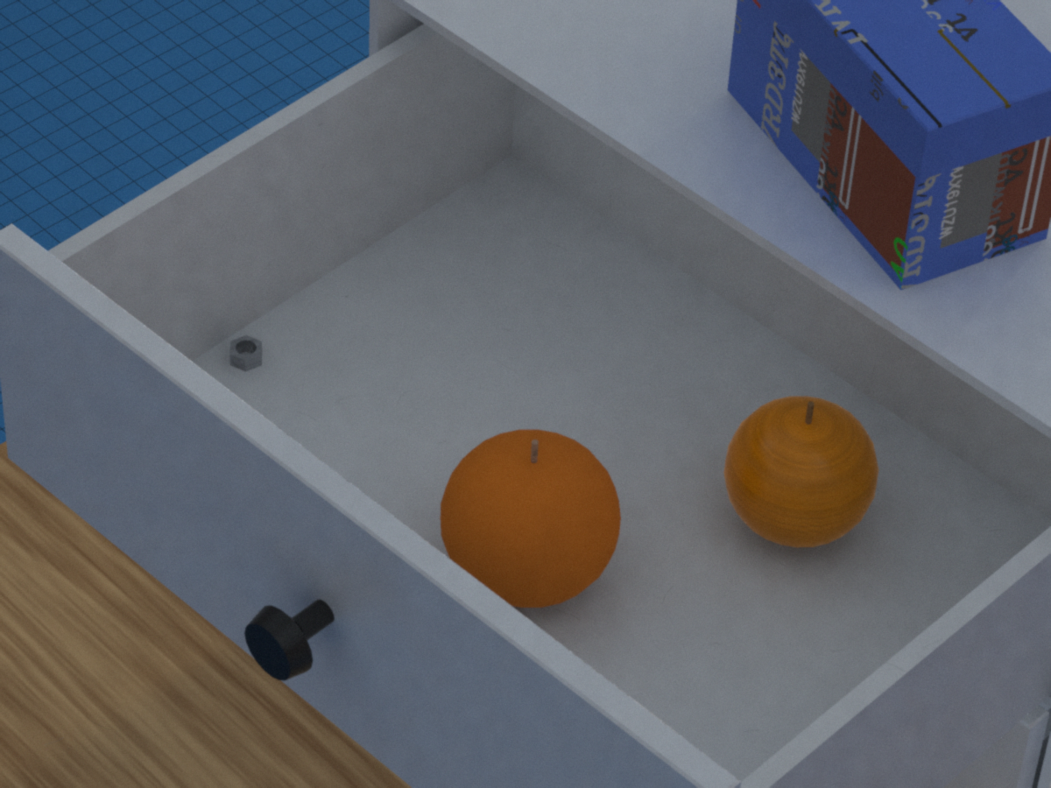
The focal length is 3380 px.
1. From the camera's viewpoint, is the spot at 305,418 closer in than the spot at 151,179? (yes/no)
yes
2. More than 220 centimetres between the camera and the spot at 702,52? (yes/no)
no
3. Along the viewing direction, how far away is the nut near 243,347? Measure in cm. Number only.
138
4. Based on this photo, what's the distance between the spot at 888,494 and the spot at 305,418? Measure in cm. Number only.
24
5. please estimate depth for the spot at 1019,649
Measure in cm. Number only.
123
